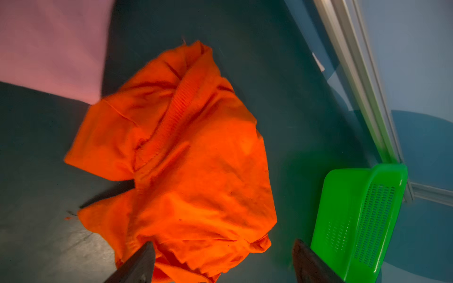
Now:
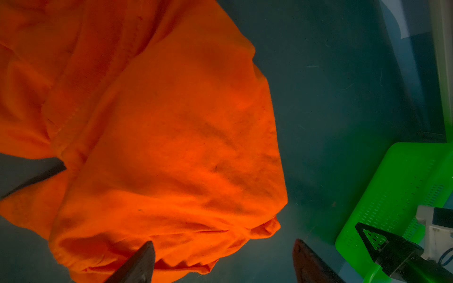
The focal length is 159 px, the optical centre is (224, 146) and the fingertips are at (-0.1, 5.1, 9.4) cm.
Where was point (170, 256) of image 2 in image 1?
[192, 260]
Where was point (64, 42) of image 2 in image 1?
[157, 116]
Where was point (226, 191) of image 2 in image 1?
[236, 210]
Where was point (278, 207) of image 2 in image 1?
[270, 225]
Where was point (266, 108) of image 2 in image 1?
[261, 155]
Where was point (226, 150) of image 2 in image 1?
[237, 181]
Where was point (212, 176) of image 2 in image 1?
[229, 198]
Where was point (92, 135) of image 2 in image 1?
[164, 168]
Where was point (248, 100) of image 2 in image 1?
[251, 150]
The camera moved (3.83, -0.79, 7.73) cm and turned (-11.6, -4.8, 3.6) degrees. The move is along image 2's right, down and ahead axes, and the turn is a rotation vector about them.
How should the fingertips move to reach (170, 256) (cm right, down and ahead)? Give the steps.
In image 1: (192, 260)
Lens distortion: small
With the camera's turn undone = (192, 260) rotated by (11.6, 4.8, -3.6) degrees = (214, 217)
Disparity in x = 214 - 170 = 44 px
Pixels from centre = 214 - 224 = -10 px
Depth = (focal length · move right - pixels from centre · move ahead) / disparity = (159 · 3.83 - (-10) · 7.73) / 44 = (608.97 - (-77.3)) / 44 = 686.27 / 44 = 15.6 cm
Right of the camera ≈ -5.3 cm
Down from the camera ≈ 10.1 cm
Offset = (right, down, depth) - fingertips = (-5.3, 10.1, 15.6) - (-0.1, 5.1, 9.4) = (-5.2, 5.0, 6.2) cm
Between the fingers? no
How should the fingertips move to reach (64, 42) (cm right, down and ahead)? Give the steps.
In image 1: (157, 116)
Lens distortion: small
With the camera's turn undone = (157, 116) rotated by (11.6, 4.8, -3.6) degrees = (166, 87)
Disparity in x = 166 - 64 = 102 px
Pixels from centre = 166 - 224 = -58 px
Depth = (focal length · move right - pixels from centre · move ahead) / disparity = (159 · 3.83 - (-58) · 7.73) / 102 = (608.97 - (-448.34)) / 102 = 1057.31 / 102 = 10.4 cm
Right of the camera ≈ -10.5 cm
Down from the camera ≈ -6.4 cm
Offset = (right, down, depth) - fingertips = (-10.5, -6.4, 10.4) - (-0.1, 5.1, 9.4) = (-10.4, -11.5, 1.0) cm
Between the fingers? no
